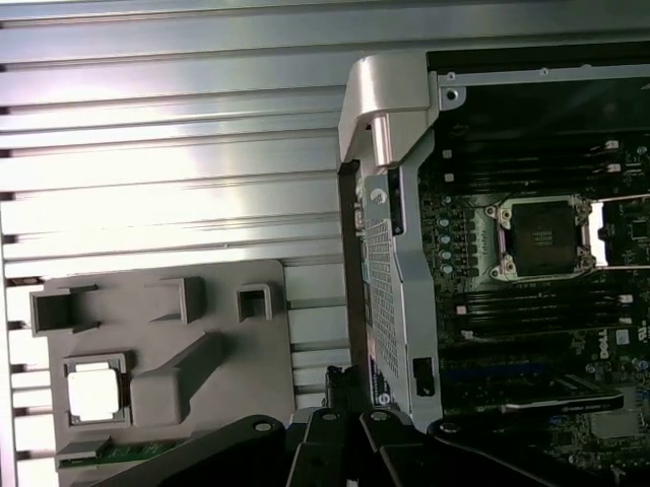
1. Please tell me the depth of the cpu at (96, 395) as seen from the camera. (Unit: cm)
34.7 centimetres.
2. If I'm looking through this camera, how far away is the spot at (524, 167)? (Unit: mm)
359 millimetres.
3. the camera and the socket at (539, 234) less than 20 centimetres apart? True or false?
False.
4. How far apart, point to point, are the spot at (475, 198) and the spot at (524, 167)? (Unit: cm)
5.2 centimetres.
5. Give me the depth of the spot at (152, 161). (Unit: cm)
37.2 centimetres.
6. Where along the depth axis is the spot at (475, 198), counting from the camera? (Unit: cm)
35.9 centimetres.
